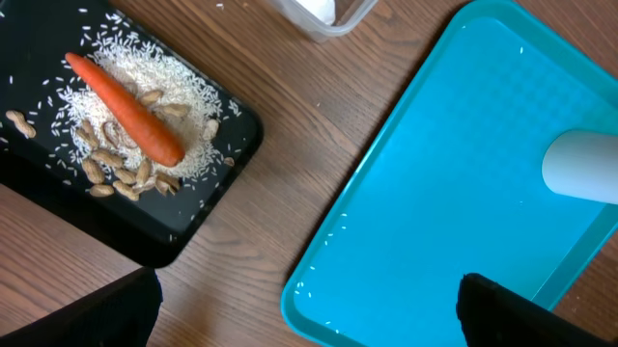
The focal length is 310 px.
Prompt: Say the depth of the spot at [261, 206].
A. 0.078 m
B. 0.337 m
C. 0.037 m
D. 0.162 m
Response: B

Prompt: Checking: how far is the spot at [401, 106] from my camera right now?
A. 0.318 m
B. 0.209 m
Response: A

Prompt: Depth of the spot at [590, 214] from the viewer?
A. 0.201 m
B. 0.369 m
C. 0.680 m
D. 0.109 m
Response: B

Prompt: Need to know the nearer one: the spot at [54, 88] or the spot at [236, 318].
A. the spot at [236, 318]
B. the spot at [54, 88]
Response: B

